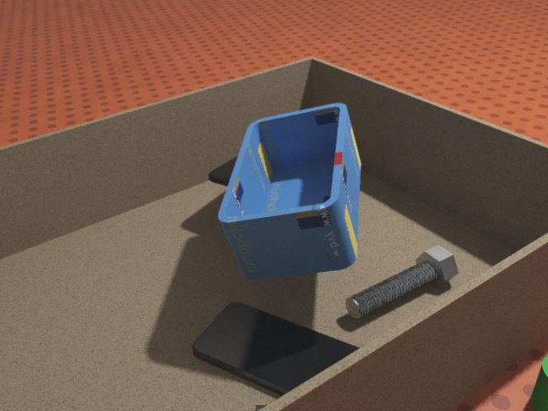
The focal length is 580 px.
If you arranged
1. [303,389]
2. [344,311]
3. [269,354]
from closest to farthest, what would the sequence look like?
[303,389]
[269,354]
[344,311]

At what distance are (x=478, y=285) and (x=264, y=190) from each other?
9.41 inches

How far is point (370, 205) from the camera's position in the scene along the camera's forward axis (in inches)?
25.88

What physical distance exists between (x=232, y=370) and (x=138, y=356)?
8.2 cm

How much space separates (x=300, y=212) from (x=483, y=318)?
142mm

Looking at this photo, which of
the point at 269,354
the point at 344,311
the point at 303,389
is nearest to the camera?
the point at 303,389

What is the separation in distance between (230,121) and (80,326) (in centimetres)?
30.6

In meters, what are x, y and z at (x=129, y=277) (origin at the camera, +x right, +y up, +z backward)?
(-0.141, -0.070, -0.559)

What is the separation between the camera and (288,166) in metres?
0.579

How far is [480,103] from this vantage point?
89.3 cm

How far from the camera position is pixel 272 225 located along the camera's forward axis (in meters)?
0.429

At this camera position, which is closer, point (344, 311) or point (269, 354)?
point (269, 354)

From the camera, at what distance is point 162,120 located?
634mm

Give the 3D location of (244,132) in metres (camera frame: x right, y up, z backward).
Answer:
(-0.037, 0.090, -0.713)

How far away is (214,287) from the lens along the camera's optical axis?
0.544 m

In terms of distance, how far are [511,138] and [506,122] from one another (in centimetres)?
32.2

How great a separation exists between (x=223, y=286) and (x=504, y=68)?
2.348ft

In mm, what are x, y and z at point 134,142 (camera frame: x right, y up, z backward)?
(-152, 68, -625)

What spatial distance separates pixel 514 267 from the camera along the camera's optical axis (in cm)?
38.5

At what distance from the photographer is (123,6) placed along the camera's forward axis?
147.8 cm

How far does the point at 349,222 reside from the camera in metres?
0.444
